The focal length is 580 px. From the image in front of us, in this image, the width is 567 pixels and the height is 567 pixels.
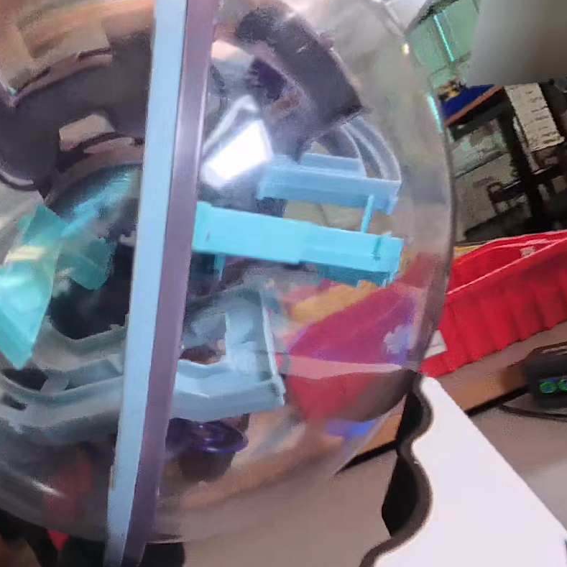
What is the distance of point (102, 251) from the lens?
0.097 metres

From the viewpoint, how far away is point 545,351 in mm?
722

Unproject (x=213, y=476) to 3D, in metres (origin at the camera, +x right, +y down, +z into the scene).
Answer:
(-0.013, 0.037, 0.106)

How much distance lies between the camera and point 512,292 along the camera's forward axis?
0.852 metres

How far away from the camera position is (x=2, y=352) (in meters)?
0.094

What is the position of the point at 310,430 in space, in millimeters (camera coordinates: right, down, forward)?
(5, 29, 113)

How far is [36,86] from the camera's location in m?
0.100

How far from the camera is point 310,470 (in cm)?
11.7

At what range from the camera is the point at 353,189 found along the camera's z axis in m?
0.112

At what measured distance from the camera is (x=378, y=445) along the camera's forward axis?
2.557 feet

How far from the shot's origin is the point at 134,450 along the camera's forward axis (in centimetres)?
8.7
